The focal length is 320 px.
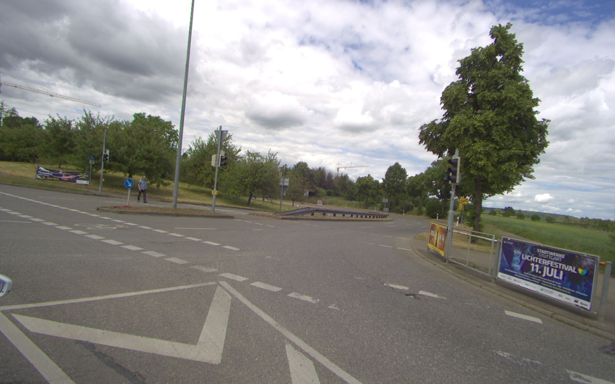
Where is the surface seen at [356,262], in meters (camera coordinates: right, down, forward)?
(1.23, 1.54, 8.23)

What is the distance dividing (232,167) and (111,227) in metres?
25.0

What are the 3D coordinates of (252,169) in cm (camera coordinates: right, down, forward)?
(-603, -316, 3369)

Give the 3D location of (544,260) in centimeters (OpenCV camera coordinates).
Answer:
(453, 111, 608)

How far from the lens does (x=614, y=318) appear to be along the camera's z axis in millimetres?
5690

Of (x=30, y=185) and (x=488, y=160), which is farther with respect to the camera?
(x=30, y=185)

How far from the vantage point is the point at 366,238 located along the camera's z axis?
1413 cm

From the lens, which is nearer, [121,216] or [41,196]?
[121,216]

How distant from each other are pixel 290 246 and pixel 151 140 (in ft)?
72.8

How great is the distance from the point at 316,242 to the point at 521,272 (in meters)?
6.23

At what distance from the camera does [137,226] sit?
991 centimetres

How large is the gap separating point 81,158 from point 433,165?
51.3 meters

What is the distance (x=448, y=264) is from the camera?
9085mm

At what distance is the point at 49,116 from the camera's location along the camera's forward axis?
103ft

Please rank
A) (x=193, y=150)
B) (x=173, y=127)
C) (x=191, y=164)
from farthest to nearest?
1. (x=173, y=127)
2. (x=193, y=150)
3. (x=191, y=164)

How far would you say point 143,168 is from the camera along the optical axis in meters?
26.8

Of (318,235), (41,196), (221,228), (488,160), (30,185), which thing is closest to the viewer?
(221,228)

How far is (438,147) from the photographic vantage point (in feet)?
60.7

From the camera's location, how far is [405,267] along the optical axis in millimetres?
8243

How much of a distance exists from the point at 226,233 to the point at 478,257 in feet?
31.2

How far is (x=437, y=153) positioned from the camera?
1990cm

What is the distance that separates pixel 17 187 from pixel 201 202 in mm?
12539

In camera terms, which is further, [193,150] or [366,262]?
[193,150]
